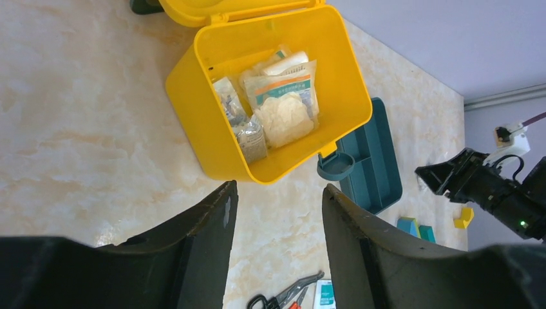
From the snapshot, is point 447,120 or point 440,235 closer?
point 440,235

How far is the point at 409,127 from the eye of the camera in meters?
0.673

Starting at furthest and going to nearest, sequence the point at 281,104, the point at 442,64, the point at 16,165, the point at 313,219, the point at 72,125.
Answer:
the point at 442,64 > the point at 313,219 > the point at 281,104 > the point at 72,125 > the point at 16,165

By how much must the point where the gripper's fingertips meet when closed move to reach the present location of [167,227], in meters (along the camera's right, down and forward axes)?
(-0.034, 0.003, -0.063)

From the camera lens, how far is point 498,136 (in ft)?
1.486

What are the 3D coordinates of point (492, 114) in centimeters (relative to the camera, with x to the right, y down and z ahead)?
(67.6, -12.4, 86.4)

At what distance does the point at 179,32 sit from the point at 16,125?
0.668 ft

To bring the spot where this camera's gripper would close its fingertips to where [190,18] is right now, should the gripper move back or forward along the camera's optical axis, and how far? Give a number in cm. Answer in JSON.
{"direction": "forward", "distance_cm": 9.6}

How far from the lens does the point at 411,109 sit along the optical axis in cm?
68.5

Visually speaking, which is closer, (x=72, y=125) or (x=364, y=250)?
(x=364, y=250)

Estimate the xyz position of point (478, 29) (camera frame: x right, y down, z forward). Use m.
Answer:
(0.408, -0.255, 0.560)

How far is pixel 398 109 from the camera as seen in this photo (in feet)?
2.125

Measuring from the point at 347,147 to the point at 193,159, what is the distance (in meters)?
0.297

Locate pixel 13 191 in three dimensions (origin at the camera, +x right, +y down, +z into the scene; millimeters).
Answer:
(-244, 34, 254)

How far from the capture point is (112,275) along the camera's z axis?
0.146 feet

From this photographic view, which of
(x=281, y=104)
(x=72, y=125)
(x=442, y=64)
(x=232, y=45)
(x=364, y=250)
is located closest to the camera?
(x=364, y=250)

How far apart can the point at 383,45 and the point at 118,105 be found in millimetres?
567

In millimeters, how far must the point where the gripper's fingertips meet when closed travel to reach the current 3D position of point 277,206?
284

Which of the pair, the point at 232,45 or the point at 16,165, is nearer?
the point at 16,165

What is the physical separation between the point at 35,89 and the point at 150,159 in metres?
0.125

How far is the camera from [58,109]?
27.9 cm

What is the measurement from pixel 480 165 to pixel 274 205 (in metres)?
0.352

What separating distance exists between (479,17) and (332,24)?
362 mm

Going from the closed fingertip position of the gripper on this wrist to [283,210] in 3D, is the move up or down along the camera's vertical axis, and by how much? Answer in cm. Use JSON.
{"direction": "down", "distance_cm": 6.7}

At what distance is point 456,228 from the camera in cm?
77.5

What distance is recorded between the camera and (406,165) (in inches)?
25.60

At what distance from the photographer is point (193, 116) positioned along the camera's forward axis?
306 mm
